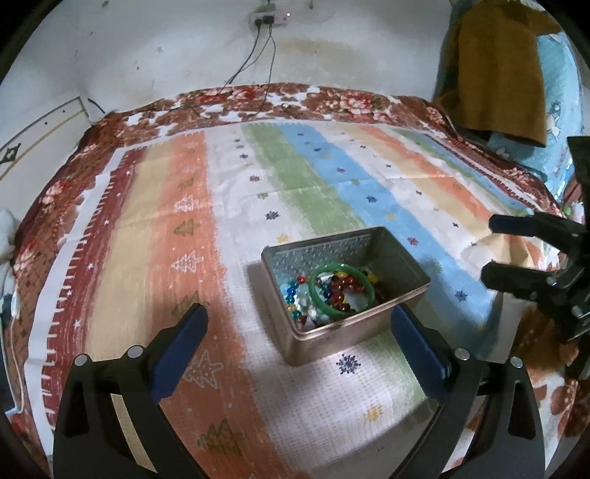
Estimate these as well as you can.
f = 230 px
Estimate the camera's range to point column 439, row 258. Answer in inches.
Approximately 12.1 inches

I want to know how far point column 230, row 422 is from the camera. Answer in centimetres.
Approximately 13.8 centimetres

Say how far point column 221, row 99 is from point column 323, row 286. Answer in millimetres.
Approximately 968 millimetres

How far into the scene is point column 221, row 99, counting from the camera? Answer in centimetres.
Approximately 81.9 centimetres

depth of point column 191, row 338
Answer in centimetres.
Approximately 8.7 centimetres

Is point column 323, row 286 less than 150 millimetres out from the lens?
No

